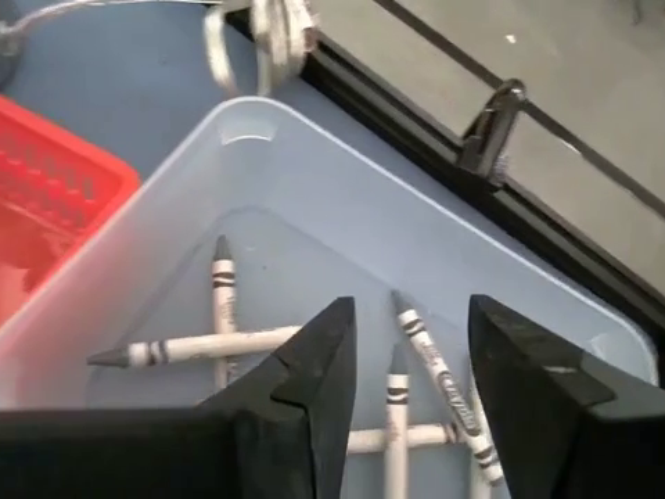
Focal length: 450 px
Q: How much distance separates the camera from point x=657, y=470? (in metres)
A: About 0.043 metres
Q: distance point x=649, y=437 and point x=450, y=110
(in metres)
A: About 1.404 metres
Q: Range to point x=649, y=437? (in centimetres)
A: About 4.4 centimetres
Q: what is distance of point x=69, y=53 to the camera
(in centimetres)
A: About 22.4 centimetres
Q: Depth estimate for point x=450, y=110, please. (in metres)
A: About 1.336 metres
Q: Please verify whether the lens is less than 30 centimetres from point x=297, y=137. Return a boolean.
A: True
